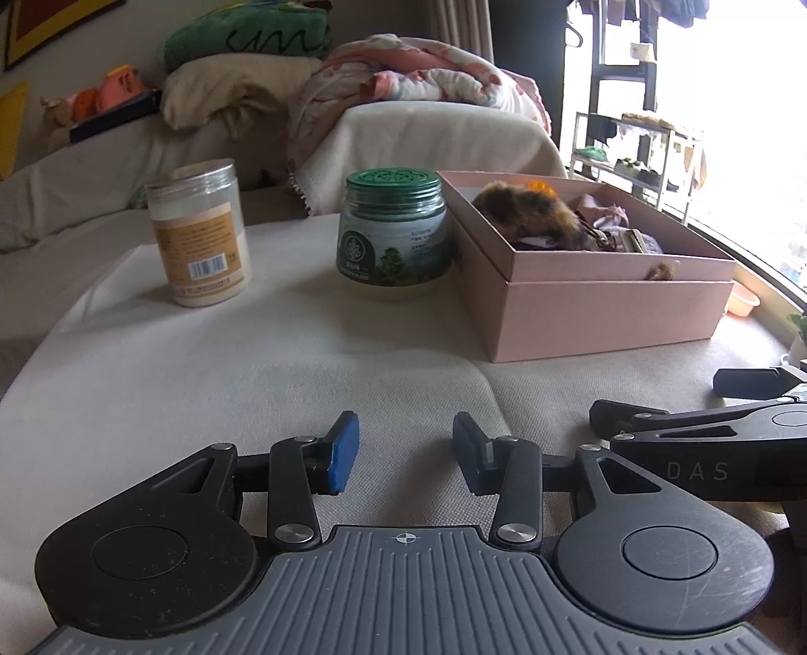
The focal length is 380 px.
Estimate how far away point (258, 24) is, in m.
0.668
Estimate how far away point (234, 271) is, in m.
0.266
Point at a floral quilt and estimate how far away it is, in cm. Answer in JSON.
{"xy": [403, 75], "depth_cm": 51.8}
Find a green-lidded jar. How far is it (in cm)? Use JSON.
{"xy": [394, 233], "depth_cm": 23.2}
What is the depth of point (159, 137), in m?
0.782
